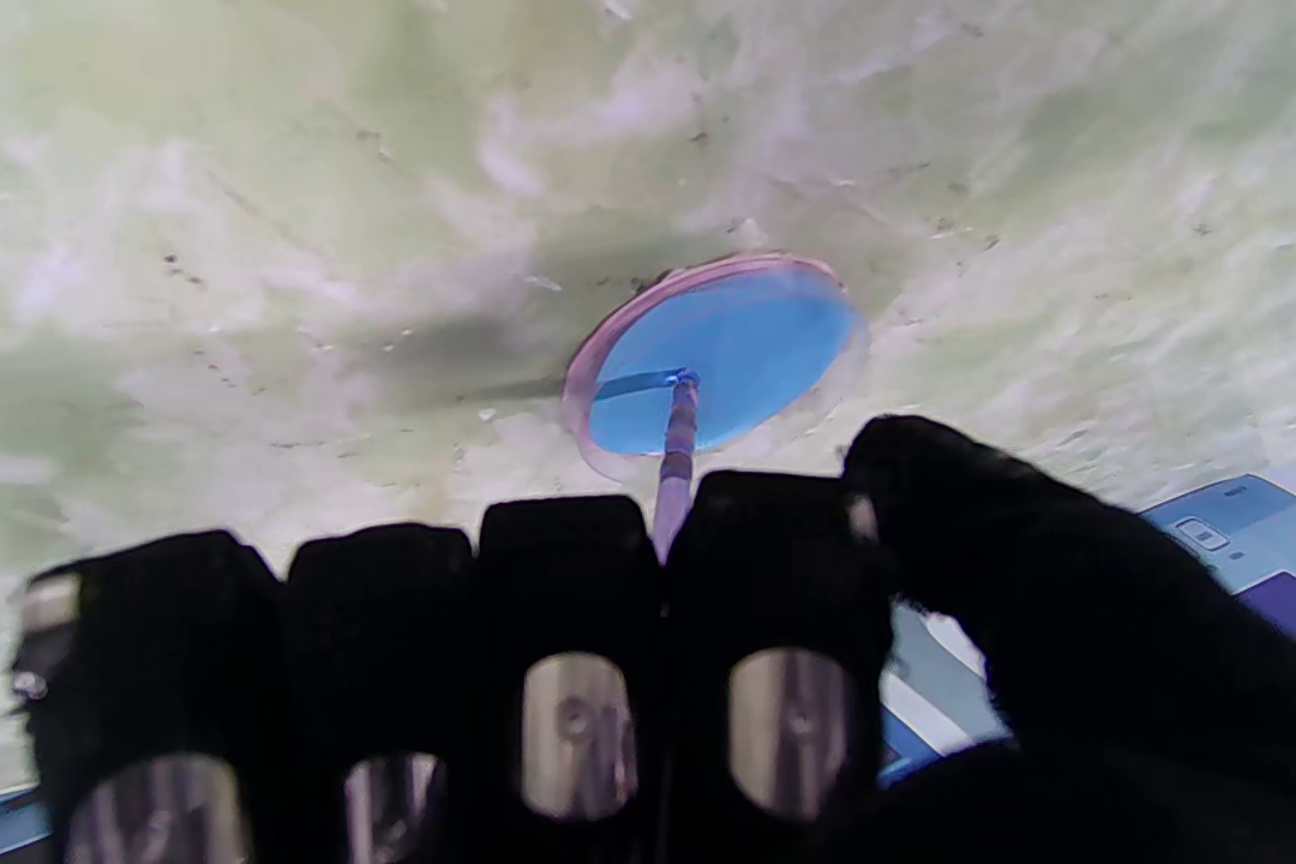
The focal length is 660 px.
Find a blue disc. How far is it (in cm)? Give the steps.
Location: (756, 328)
Endpoints: (589, 423), (841, 297)
Apparent size = sqrt((841 - 589)^2 + (423 - 297)^2) = 282 px
True size: about 7.9 cm
Depth = focal length * true size / apparent size = 660 * 7.9 / 282 = 18.5 cm
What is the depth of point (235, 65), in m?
0.10
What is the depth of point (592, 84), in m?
0.12
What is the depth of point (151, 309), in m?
0.13
